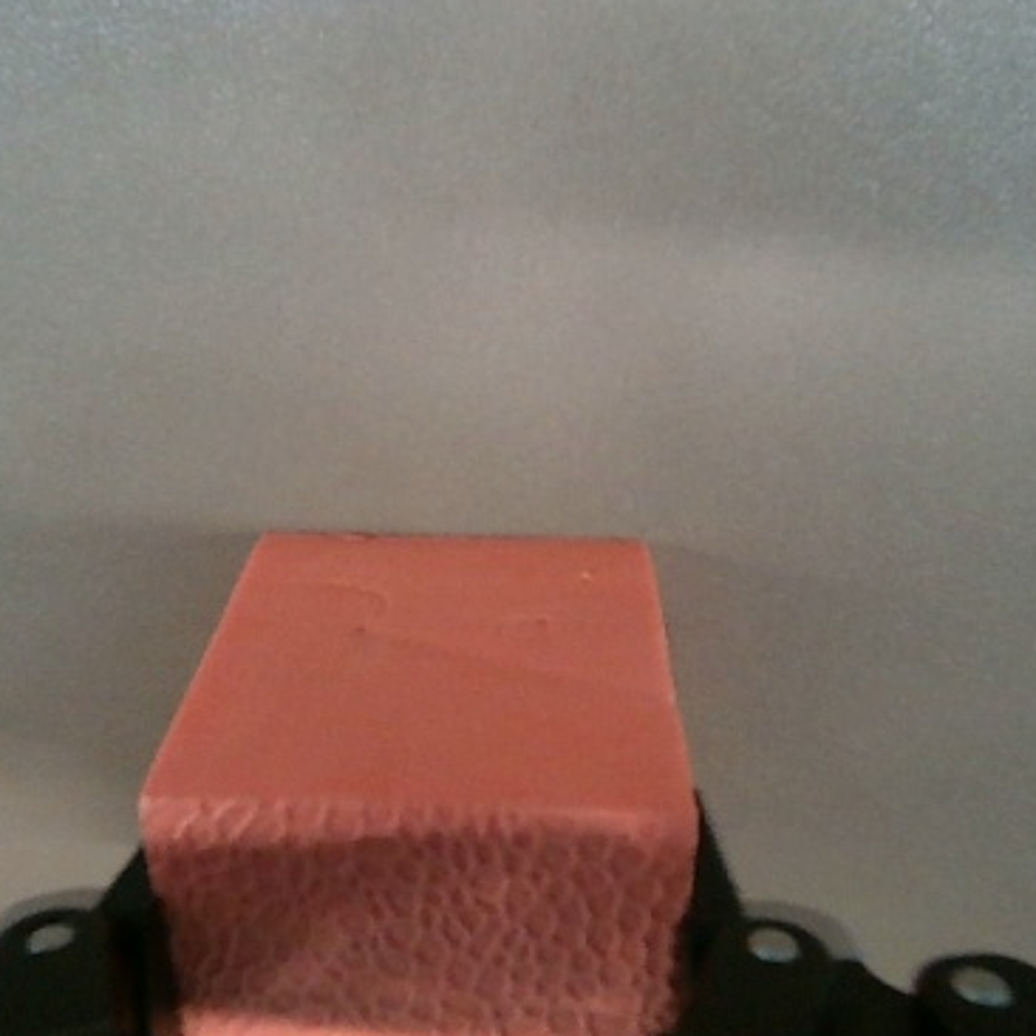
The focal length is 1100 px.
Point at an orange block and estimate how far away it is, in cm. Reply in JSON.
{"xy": [423, 796], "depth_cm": 11.9}
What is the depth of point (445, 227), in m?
0.152
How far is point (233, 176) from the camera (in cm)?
15.0
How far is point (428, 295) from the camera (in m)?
0.156
